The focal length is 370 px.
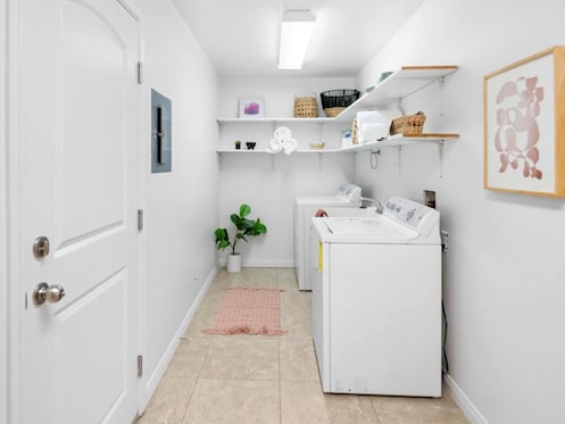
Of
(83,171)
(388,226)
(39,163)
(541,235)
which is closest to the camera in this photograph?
(39,163)

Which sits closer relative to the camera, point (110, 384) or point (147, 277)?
point (110, 384)

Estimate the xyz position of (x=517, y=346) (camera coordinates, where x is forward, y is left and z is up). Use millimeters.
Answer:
(1612, -968, -554)

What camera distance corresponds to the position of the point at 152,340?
204cm

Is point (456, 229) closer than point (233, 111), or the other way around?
point (456, 229)

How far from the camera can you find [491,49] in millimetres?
1748

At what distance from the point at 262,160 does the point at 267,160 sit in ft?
0.24

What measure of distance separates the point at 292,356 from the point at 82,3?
229 cm

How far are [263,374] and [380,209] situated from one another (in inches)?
66.4

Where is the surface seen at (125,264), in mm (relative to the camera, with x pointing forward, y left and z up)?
(1621, 711, -236)

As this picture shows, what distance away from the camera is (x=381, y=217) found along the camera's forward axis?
275 cm

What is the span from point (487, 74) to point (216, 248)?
334 cm

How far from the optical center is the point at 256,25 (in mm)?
2873

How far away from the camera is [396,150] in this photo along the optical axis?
10.3ft

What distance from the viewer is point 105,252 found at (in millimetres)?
1417

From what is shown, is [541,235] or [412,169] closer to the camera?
[541,235]

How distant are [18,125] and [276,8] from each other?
2.14 metres

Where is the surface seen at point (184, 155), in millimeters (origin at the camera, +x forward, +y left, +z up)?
(2787, 758, 439)

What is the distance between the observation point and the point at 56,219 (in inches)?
43.5

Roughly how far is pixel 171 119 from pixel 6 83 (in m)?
1.51

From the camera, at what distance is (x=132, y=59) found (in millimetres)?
1640

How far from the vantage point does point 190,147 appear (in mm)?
2993

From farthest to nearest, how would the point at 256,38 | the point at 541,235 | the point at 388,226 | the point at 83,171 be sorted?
the point at 256,38 → the point at 388,226 → the point at 541,235 → the point at 83,171
